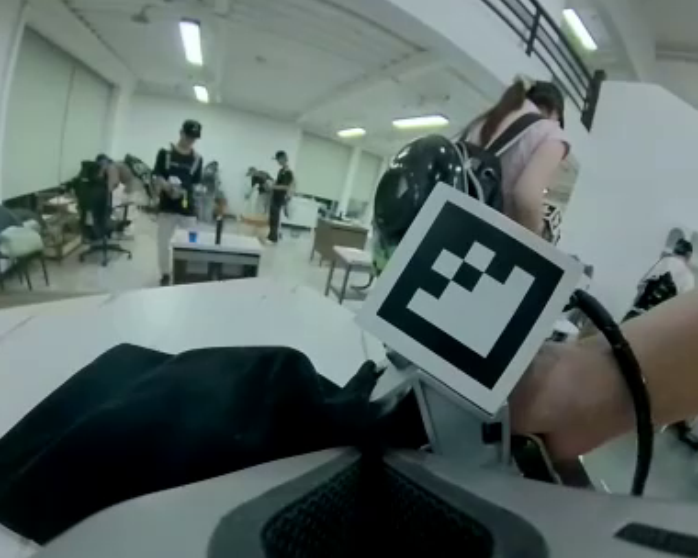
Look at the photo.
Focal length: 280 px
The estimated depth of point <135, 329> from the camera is 33.5 cm.
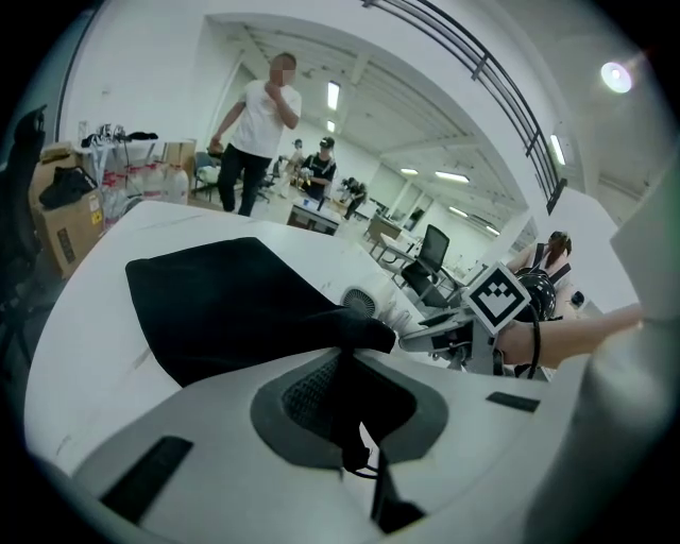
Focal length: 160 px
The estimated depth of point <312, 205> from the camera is 178.1 cm.
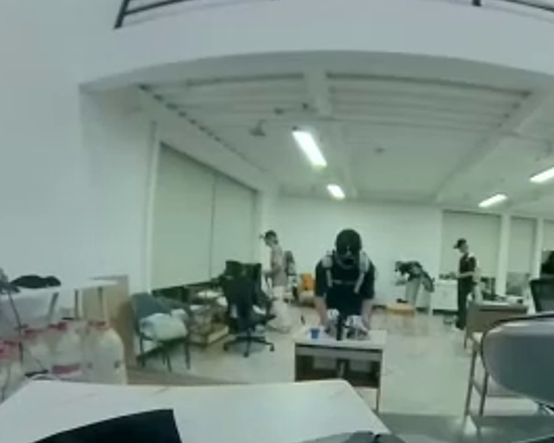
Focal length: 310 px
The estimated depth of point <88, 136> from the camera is 285.9 cm.
